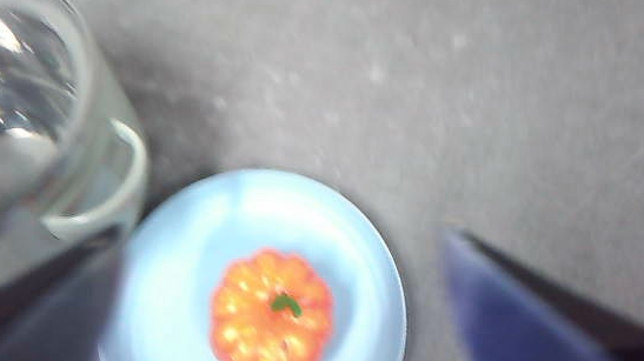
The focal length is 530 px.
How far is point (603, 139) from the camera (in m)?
0.436
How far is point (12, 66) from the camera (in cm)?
41.6
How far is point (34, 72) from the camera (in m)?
0.416
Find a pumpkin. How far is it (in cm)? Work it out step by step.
Position in the image: (272, 316)
Opposite edges: (211, 316), (332, 316)
Size in pixels = 332 - 211 = 121 px
Actual size ~ 7.3 cm
Depth = focal length * actual size / size in pixels = 530 * 7.3 / 121 = 32.0 cm
